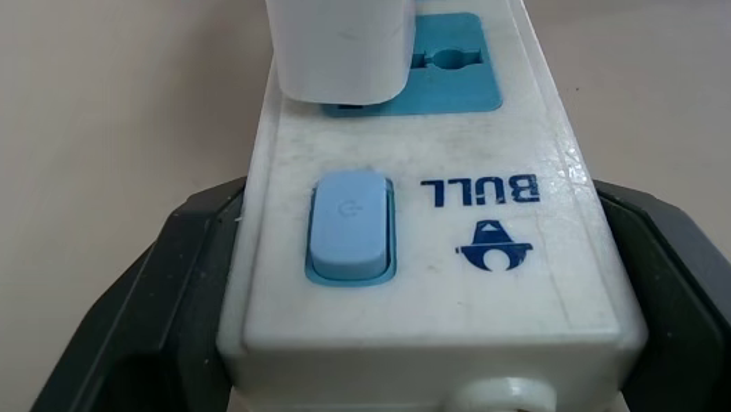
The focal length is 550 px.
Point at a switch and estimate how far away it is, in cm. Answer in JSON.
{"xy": [350, 237], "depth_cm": 7.8}
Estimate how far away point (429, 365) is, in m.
0.074
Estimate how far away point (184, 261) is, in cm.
7.1
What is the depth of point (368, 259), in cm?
7.6
